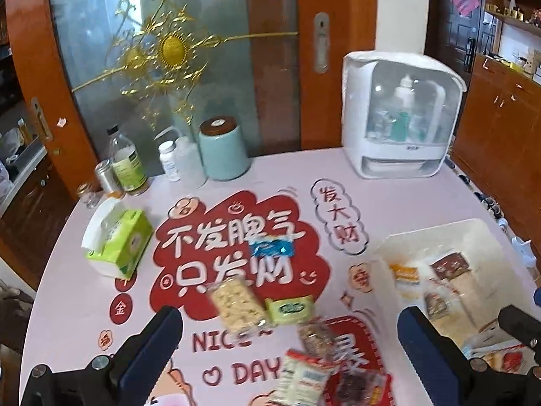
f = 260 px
The length of the green packet at (294, 309) is what? Use cm.

Approximately 6.5 cm.

Can you tell me which is farther away, the green packet at (294, 309) or the teal canister at (220, 136)?

The teal canister.

